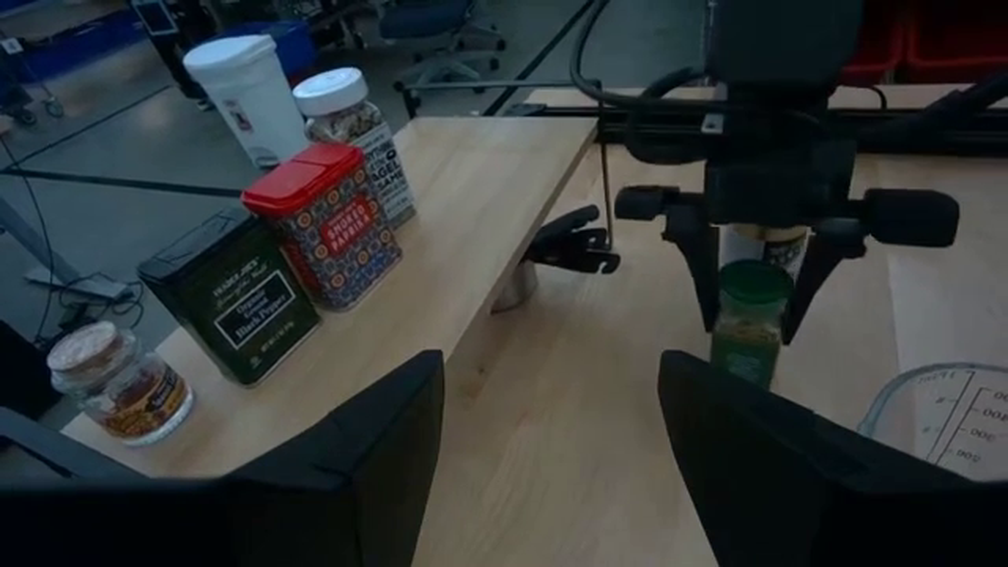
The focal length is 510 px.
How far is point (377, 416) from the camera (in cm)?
7.5
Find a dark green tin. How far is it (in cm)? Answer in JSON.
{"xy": [233, 296], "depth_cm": 26.6}
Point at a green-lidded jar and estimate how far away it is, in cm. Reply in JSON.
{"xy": [748, 320], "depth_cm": 33.2}
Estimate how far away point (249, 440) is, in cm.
25.7
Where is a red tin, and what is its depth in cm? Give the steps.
Pixel: (322, 221)
Edges: (290, 160), (379, 281)
Apparent span = √((379 - 290)² + (281 - 160)²) = 150 px
Real span ≈ 8.9 cm
Depth = focal length × real span / apparent span = 510 × 8.9 / 150 = 30.3 cm
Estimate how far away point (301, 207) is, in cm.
27.5
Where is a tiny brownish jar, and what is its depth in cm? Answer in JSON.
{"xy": [120, 383], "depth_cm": 25.1}
